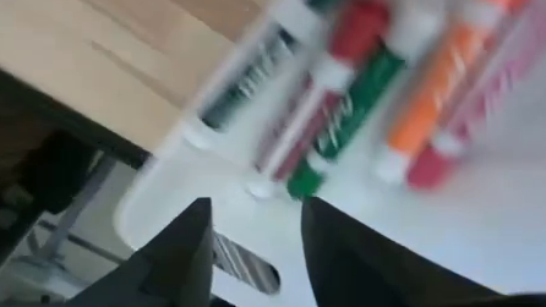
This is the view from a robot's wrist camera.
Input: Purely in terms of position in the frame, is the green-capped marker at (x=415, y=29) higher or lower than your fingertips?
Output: Higher.
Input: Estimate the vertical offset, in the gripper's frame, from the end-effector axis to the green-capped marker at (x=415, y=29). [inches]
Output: Up by 1.7 inches.
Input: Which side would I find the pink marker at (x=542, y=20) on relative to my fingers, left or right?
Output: Right.
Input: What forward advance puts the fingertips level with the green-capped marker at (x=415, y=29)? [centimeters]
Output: Around 7.7 centimeters.
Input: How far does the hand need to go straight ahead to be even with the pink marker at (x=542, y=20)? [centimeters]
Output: Around 6.9 centimeters.
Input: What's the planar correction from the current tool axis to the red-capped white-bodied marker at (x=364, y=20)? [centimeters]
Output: Right by 4.7 centimeters, up by 4.8 centimeters.
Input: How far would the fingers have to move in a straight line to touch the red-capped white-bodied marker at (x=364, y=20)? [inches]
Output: Around 4.1 inches.
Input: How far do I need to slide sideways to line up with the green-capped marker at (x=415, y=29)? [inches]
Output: Right by 2.7 inches.
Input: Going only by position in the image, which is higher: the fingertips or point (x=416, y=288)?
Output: The fingertips.
